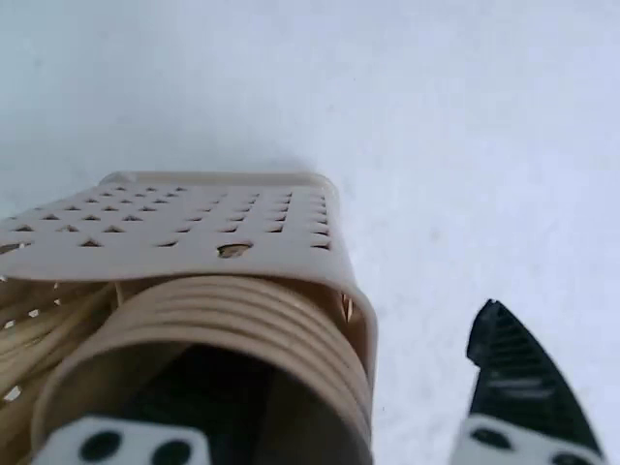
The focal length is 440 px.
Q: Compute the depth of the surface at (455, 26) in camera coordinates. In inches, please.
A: 11.2
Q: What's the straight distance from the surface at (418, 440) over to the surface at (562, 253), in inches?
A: 5.8
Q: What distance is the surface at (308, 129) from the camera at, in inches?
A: 11.2
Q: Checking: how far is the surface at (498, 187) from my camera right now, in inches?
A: 11.0
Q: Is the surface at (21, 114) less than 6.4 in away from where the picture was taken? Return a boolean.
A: false
